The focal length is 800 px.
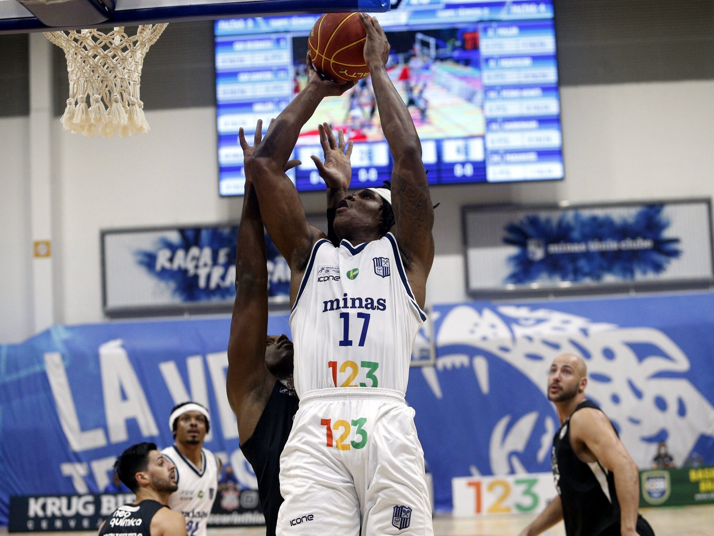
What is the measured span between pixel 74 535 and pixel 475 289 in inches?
259

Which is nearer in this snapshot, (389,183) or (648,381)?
(389,183)

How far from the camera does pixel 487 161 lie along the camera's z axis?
466 inches

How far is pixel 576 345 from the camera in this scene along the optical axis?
1107cm

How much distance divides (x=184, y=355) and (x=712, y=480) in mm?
7276

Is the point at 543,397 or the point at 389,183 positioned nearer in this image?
the point at 389,183

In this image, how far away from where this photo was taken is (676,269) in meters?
12.3

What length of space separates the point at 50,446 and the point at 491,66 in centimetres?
837

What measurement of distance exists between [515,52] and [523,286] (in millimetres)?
3503

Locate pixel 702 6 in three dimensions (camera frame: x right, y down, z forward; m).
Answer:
(5.62, -4.26, 13.04)

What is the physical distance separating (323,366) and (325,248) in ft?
1.49

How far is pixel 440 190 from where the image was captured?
487 inches

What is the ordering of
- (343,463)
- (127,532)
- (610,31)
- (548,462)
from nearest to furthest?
(343,463) < (127,532) < (548,462) < (610,31)

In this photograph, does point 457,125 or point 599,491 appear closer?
point 599,491

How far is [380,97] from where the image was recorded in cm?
302

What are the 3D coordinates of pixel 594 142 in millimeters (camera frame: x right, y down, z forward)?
(3819, -2013, 12840)

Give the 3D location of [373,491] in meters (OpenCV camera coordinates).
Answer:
(0.05, 0.72, 2.58)

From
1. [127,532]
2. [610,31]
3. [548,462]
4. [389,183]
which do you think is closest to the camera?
[389,183]

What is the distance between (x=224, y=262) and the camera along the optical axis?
12412 mm

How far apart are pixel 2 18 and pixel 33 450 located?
9098mm

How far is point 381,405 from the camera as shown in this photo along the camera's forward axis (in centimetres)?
270

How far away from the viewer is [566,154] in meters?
12.8

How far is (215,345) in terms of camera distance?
36.9ft
